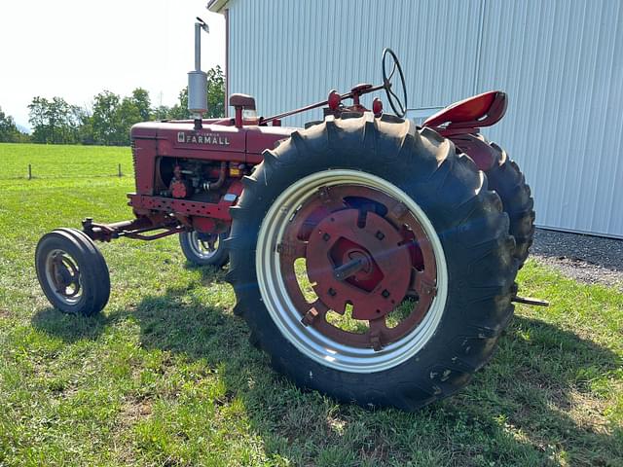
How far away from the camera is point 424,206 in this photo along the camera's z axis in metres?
1.88

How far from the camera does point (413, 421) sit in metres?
2.07

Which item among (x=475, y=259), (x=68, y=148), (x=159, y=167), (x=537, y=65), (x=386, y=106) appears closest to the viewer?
(x=475, y=259)

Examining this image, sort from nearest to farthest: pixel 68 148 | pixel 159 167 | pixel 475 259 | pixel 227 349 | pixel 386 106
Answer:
pixel 475 259 → pixel 227 349 → pixel 159 167 → pixel 386 106 → pixel 68 148

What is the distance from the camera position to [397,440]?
1.97m

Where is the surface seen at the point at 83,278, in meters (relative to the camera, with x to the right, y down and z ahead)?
(-1.58, 0.31, 3.22)

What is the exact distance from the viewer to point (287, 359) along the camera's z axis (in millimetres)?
2305

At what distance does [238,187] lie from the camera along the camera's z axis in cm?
340

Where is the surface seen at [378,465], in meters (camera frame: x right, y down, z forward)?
(0.26, 0.92, 1.84)

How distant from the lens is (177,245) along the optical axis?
5.78 meters

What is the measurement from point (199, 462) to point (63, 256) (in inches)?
88.1

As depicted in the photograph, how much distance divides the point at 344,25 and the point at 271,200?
7.54 m

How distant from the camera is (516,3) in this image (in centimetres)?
687

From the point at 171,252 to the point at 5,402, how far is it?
324 cm

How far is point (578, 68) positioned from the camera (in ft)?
21.3

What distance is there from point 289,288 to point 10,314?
229 cm

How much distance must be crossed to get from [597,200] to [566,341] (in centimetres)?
452

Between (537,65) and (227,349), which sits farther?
(537,65)

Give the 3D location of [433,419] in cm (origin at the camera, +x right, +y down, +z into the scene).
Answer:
(55, 84, 210)

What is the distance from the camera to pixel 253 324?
2352 millimetres

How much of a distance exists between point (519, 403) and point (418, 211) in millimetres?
1166

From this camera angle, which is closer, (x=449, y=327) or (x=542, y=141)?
(x=449, y=327)

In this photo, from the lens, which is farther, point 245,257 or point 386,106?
point 386,106
